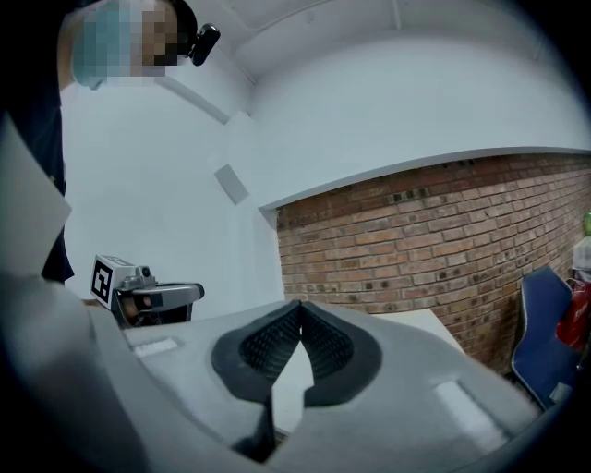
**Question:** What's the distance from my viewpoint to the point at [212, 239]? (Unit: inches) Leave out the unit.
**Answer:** 27.6

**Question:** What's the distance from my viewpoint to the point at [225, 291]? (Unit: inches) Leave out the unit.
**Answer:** 27.0

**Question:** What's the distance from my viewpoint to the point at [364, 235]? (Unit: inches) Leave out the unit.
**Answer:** 26.9

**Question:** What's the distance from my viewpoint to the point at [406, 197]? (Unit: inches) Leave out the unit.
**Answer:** 23.4

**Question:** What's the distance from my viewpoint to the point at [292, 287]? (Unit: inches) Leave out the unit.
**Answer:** 33.2

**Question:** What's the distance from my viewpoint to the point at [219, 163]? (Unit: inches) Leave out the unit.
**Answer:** 29.6

